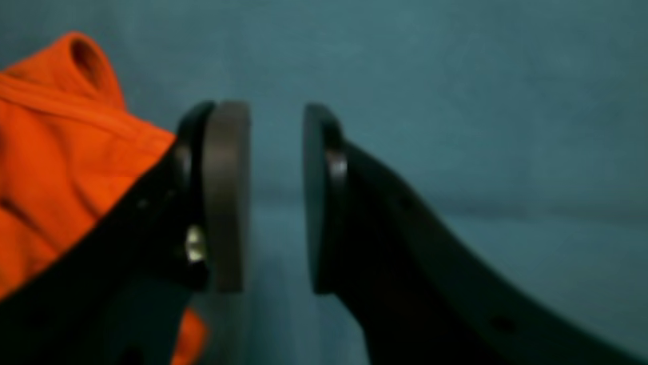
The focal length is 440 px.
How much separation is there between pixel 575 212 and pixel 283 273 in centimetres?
10.3

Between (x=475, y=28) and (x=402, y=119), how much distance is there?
4.2cm

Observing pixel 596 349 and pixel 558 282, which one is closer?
pixel 596 349

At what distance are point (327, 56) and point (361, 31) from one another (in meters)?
0.016

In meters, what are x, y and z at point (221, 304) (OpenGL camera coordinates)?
(-0.041, -0.048, -0.172)

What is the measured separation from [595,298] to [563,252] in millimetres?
17

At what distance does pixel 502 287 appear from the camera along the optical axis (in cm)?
6.5

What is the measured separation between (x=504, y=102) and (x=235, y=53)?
0.339 ft

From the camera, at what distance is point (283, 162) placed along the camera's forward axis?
6.72 inches

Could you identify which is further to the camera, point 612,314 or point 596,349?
point 612,314

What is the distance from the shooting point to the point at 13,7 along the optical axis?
19.4 cm

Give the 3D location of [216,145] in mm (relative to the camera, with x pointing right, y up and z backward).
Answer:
(-22, 8, -87)

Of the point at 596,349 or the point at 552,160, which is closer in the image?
the point at 596,349

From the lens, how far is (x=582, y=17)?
0.519ft

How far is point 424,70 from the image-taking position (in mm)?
165

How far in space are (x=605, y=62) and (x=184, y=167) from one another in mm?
146

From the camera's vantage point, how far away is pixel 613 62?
0.156 m

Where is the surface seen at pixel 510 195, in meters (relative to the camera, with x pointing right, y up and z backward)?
(0.063, -0.004, -0.160)

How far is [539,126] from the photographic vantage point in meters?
0.159

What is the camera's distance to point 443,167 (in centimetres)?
16.3

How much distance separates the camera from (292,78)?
0.562ft
